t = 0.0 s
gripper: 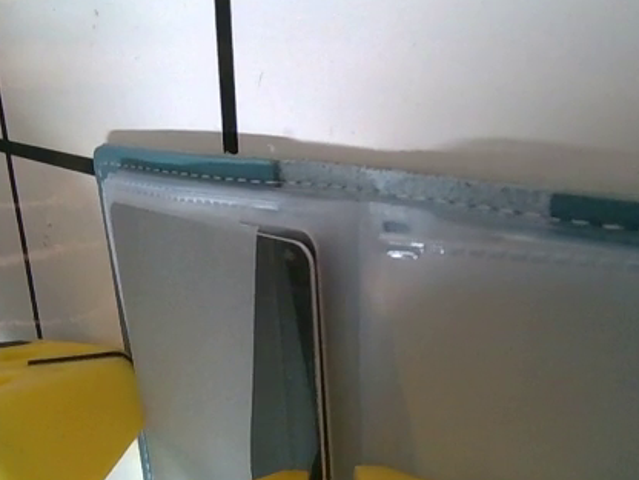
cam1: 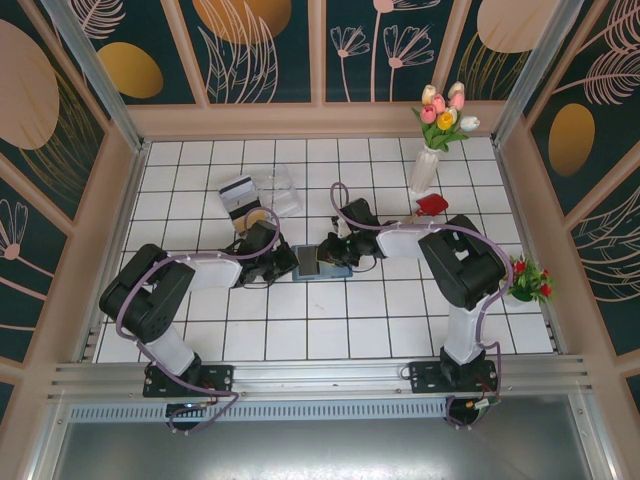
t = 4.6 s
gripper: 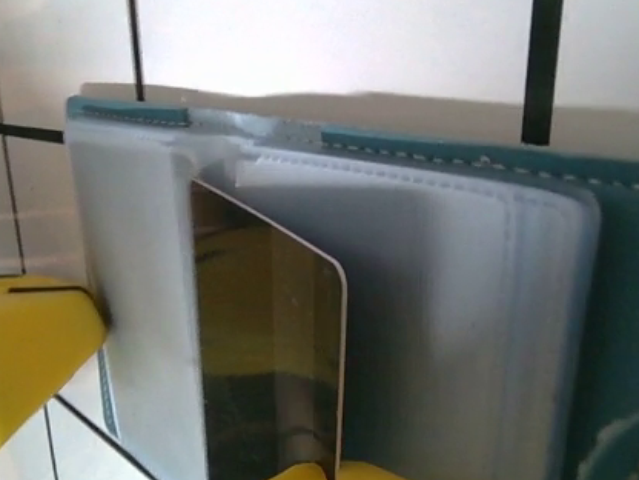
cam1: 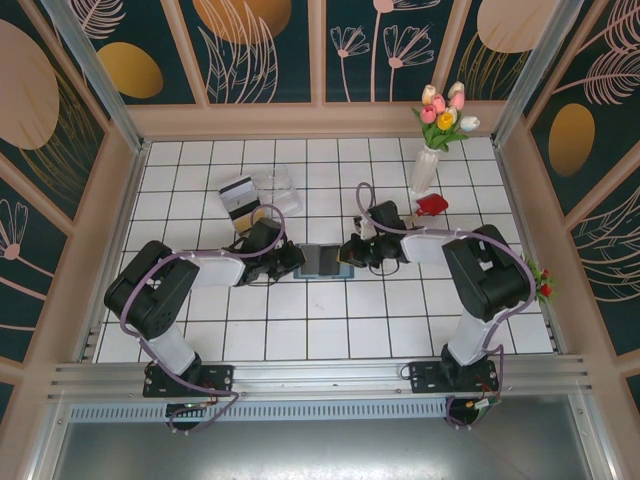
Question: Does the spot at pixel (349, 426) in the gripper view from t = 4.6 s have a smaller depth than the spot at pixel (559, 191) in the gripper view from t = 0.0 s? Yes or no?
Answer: No.

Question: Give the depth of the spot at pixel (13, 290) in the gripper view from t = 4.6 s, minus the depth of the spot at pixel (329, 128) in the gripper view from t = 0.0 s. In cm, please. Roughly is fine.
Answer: 7 centimeters.

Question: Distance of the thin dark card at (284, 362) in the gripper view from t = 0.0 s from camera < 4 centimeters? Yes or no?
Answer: No.

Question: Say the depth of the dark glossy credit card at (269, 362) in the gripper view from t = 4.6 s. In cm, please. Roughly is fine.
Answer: Approximately 11 centimeters.

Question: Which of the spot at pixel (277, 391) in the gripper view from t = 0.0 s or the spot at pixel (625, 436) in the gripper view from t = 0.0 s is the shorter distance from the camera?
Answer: The spot at pixel (625, 436) in the gripper view from t = 0.0 s.

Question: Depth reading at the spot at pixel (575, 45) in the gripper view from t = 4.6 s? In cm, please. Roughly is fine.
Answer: Approximately 7 centimeters.

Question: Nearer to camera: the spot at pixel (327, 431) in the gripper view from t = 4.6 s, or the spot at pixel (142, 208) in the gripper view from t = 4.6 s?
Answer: The spot at pixel (327, 431) in the gripper view from t = 4.6 s.

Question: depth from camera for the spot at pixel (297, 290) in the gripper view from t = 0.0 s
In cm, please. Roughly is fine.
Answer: Approximately 9 centimeters.

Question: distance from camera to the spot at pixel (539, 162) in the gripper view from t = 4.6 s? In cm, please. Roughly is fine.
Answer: Approximately 7 centimeters.

